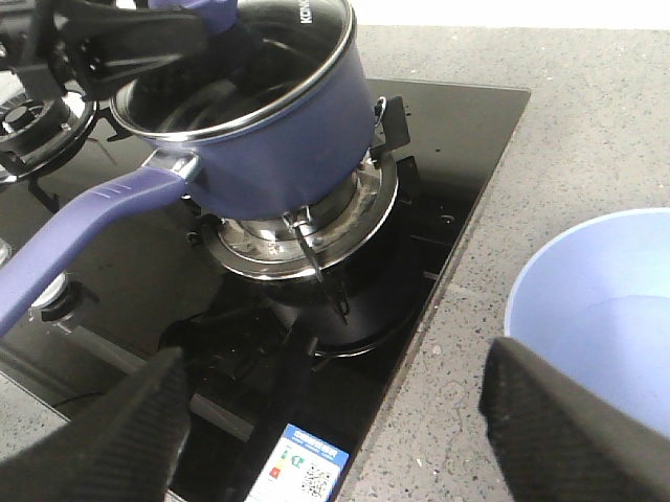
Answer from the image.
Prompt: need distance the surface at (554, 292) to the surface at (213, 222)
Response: about 28.7 centimeters

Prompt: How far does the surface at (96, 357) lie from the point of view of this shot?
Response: about 41.0 centimeters

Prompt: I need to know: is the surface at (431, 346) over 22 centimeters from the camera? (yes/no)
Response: yes

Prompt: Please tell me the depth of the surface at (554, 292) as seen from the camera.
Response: about 28.9 centimeters

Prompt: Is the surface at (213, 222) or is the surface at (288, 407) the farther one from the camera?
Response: the surface at (213, 222)

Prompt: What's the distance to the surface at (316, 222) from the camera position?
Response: about 40.1 centimeters

